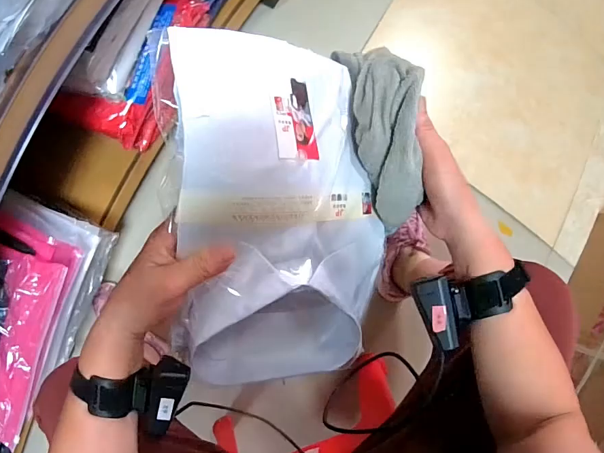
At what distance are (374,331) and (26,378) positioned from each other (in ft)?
2.057

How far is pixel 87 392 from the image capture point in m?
0.292

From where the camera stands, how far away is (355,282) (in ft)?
1.257

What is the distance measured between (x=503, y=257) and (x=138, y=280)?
0.303 meters

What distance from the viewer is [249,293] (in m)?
0.327

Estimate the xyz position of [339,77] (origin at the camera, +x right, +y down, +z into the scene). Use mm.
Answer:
(37, -144, 386)

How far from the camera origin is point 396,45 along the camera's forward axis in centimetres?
89.3

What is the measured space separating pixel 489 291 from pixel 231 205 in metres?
0.224

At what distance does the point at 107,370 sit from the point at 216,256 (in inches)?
5.09

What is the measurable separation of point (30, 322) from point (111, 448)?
271mm

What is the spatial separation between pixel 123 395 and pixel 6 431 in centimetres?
34.3

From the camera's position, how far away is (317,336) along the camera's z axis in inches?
16.59

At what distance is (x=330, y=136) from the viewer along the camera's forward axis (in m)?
0.354

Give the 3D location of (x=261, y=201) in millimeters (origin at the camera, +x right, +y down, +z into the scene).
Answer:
(-29, -19, 307)

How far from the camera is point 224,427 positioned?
0.788m

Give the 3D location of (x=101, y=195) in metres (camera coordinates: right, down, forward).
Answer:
(-0.364, -0.065, 0.703)

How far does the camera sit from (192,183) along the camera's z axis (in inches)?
10.91

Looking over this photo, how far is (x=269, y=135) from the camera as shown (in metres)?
0.305
